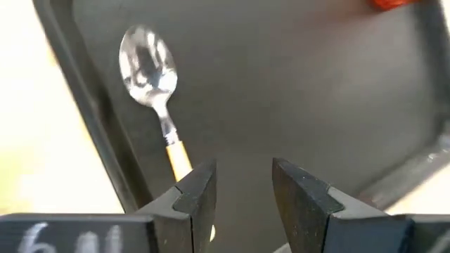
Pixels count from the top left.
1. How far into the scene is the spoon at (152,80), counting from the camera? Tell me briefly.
About 19.0 cm.
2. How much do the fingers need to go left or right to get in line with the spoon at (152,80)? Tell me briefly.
7.3 cm left, approximately.
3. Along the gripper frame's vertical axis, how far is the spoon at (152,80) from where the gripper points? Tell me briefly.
Jog 2.8 cm up.
